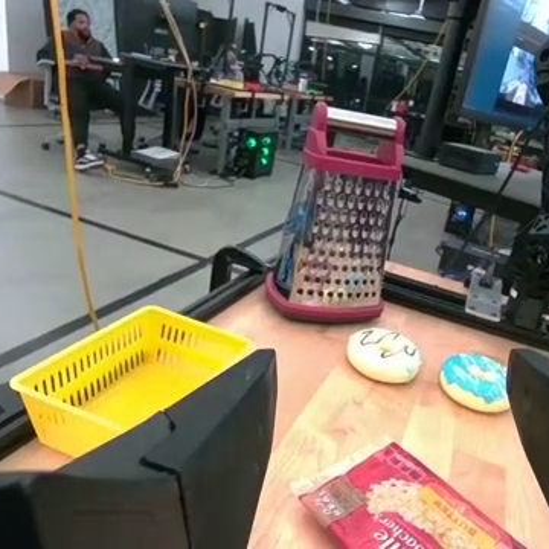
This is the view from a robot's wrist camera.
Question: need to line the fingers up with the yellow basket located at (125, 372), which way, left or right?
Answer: left

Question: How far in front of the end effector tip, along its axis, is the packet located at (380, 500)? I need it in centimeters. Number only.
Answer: 18.1

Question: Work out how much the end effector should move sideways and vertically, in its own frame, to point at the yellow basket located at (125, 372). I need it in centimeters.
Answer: left by 20.5; down by 17.0

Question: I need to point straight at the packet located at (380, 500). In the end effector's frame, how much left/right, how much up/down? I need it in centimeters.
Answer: right by 1.4; down by 21.4

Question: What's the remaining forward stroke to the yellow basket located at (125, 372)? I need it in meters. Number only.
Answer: 0.283

